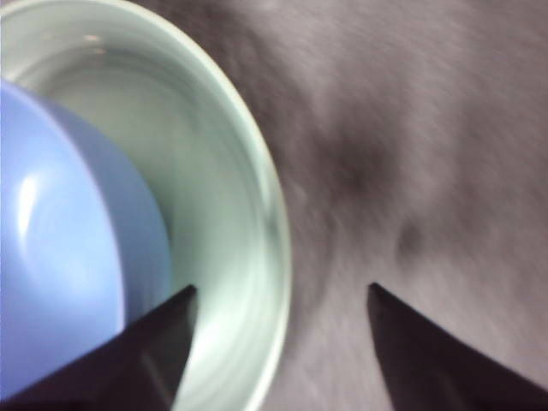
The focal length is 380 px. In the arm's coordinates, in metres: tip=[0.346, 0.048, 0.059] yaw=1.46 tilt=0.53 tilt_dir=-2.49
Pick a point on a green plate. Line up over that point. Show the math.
Green plate: at (258, 170)
Going straight down, the gripper lands at: (312, 279)
Error right in the picture ~ -0.018 m
Error up in the picture ~ 0.042 m
Picture right, in the arm's axes = (cos(yaw), sin(yaw)) = (cos(1.46), sin(1.46)) = (0.111, 0.994)
Picture up, in the arm's axes = (-sin(yaw), cos(yaw)) = (-0.994, 0.111)
Move = error right * picture right + error up * picture up = -0.018 * (0.111, 0.994) + 0.042 * (-0.994, 0.111) = (-0.044, -0.013) m
Target = tip + move = (0.346, 0.048) + (-0.044, -0.013) = (0.302, 0.035) m
Length of the move = sqrt((-0.044)**2 + (-0.013)**2) = 0.046 m
Already lined up (within 0.02 m)? 0.046 >= 0.02, so no
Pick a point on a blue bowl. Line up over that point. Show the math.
Blue bowl: at (61, 240)
Going straight down, the gripper lands at: (312, 279)
Error right in the picture ~ -0.110 m
Error up in the picture ~ 0.013 m
Picture right, in the arm's axes = (cos(yaw), sin(yaw)) = (cos(1.46), sin(1.46)) = (0.111, 0.994)
Picture up, in the arm's axes = (-sin(yaw), cos(yaw)) = (-0.994, 0.111)
Move = error right * picture right + error up * picture up = -0.110 * (0.111, 0.994) + 0.013 * (-0.994, 0.111) = (-0.025, -0.108) m
Target = tip + move = (0.346, 0.048) + (-0.025, -0.108) = (0.321, -0.060) m
Length of the move = sqrt((-0.025)**2 + (-0.108)**2) = 0.111 m
Already lined up (within 0.02 m)? 0.111 >= 0.02, so no
